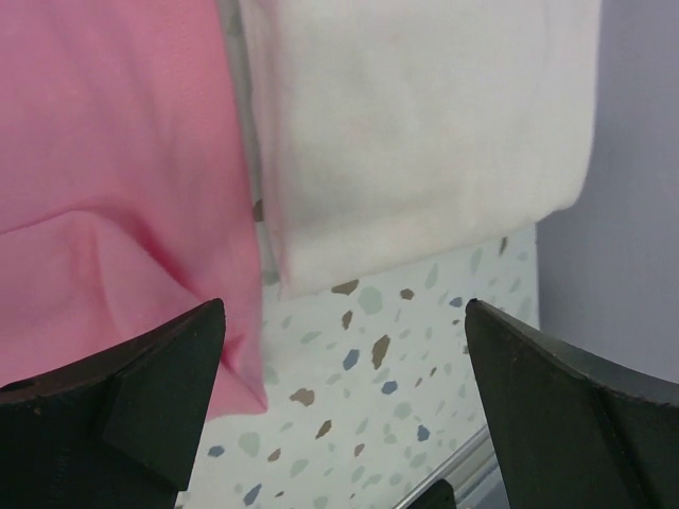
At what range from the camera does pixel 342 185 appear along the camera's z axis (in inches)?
7.88

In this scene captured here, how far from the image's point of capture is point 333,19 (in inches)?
6.53

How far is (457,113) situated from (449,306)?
165 millimetres

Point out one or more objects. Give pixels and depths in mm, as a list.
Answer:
- folded cream-white t-shirt (424,127): 211 mm

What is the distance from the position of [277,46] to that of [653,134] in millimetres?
288

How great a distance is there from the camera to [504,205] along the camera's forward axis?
0.853ft

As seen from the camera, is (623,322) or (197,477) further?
(623,322)

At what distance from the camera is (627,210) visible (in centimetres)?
34.2

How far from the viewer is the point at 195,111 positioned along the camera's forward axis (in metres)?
0.194

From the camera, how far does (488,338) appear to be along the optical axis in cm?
12.7

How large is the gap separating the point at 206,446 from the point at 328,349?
9.3 cm

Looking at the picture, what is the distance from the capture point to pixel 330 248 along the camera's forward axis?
218 mm

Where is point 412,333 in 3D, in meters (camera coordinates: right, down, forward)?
(0.049, 0.055, 0.319)

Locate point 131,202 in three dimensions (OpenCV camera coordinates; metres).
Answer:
(-0.098, -0.027, 0.188)

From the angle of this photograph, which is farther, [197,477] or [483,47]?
[197,477]

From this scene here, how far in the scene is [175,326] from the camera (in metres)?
0.115

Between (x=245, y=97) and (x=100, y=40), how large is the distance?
63mm
